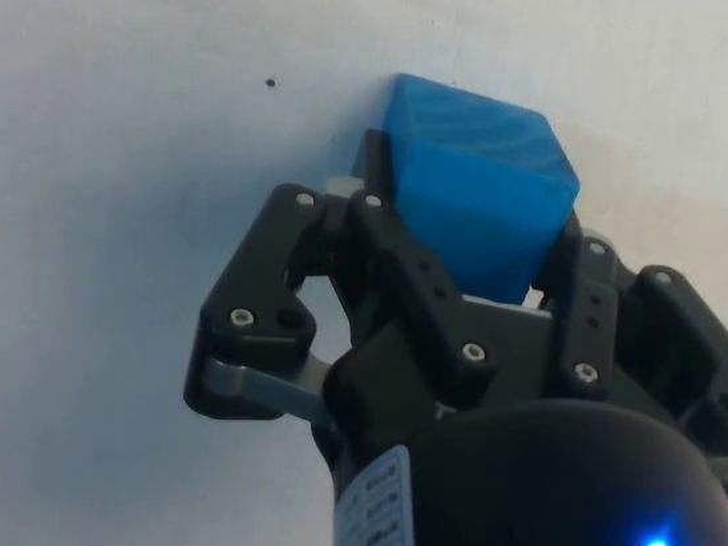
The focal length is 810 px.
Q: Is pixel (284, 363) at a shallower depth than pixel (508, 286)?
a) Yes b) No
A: a) Yes
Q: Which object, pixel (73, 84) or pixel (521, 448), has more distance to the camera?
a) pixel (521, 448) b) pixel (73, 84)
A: b) pixel (73, 84)
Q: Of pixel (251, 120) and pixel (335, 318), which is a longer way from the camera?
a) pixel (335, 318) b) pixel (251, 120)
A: a) pixel (335, 318)
